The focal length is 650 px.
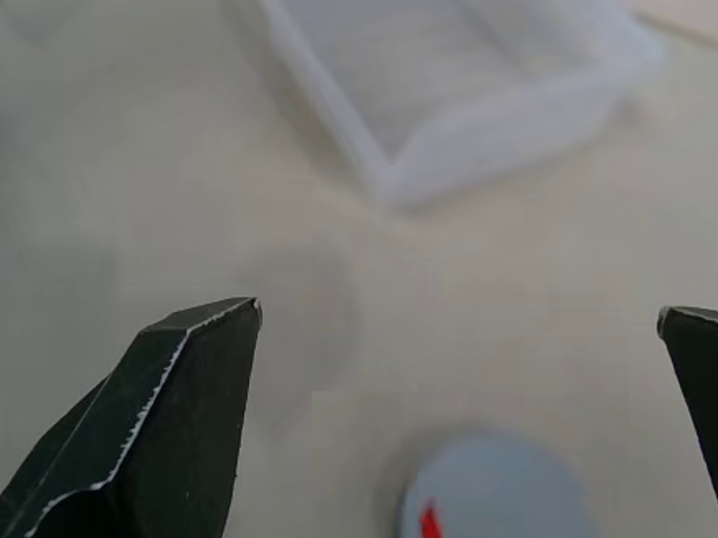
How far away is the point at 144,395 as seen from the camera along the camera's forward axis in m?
0.068

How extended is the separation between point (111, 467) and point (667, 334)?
8.2cm

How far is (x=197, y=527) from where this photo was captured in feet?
0.251

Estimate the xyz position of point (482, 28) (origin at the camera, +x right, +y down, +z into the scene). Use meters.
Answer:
(0.054, -0.104, 0.276)

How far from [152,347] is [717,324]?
7.2cm

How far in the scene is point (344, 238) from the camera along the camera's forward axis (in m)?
0.204

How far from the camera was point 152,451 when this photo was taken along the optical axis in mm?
66

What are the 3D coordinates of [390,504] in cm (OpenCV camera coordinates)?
(0.8, 5.6, 15.5)

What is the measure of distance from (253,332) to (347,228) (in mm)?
105

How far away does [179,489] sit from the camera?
7.1cm

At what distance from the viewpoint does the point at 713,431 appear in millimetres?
85

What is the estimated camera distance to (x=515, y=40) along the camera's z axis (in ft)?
0.900

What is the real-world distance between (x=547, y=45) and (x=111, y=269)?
0.200 meters

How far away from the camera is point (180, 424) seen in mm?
72
